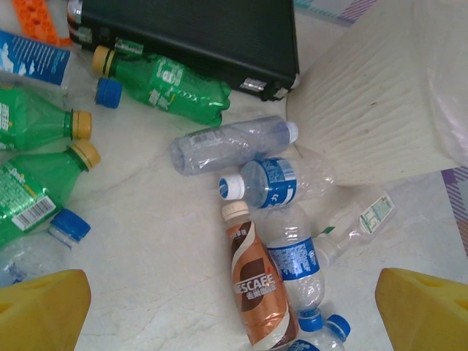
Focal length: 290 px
Operator: tcp to the orange toy at column 33, row 14 along the approach axis, how far
Robot: 29.5 centimeters
Operator: tcp to the brown bottle at column 268, row 317 along the approach axis, how far
Robot: 13.8 centimeters
Operator: tcp to the green bottle at column 156, row 80 along the approach axis, how far
Robot: 26.5 centimeters
Operator: tcp to the black case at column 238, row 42 along the approach axis, how far
Robot: 34.6 centimeters
Operator: Would the jaws have to travel up or down in the wrist-cam image to be aimed directly at the black case?
Robot: Up
Operator: How far is the black case laterally from where the fingertips are?
Robot: Right 1.1 centimeters
